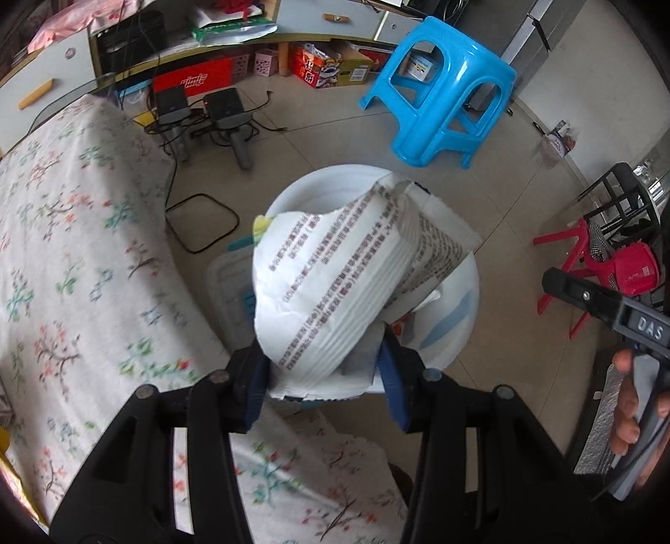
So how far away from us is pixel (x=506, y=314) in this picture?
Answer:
The z-distance from the camera to pixel (x=506, y=314) is 617mm.
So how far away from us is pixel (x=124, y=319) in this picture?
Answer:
The z-distance from the camera to pixel (x=124, y=319) is 117mm.
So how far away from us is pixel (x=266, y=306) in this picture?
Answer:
The z-distance from the camera to pixel (x=266, y=306) is 87mm.
